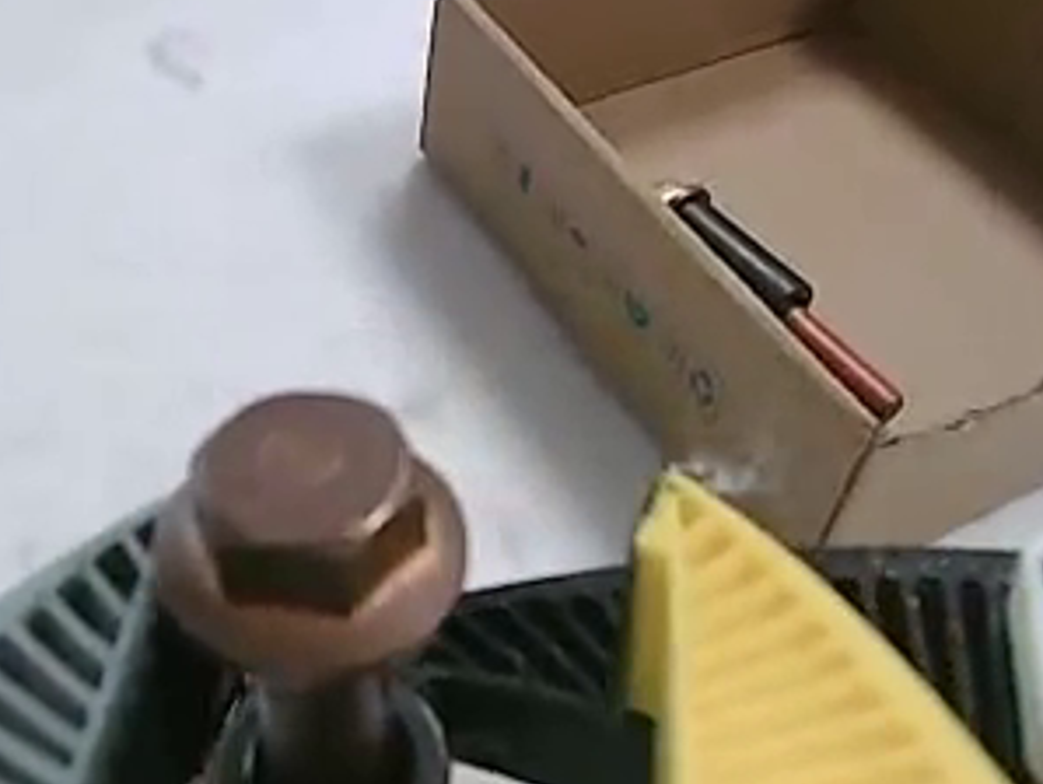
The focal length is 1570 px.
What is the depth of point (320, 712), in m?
0.124
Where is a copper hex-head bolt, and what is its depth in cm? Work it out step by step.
Location: (313, 537)
Endpoints: (159, 533), (429, 640)
Span in pixels = √((429 − 159)² + (640 − 533)²) = 290 px
Physical span ≈ 2.1 cm
Depth = focal length × physical span / span in pixels = 1570 × 2.1 / 290 = 11.4 cm
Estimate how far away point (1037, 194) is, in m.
0.501
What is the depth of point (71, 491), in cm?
38.8
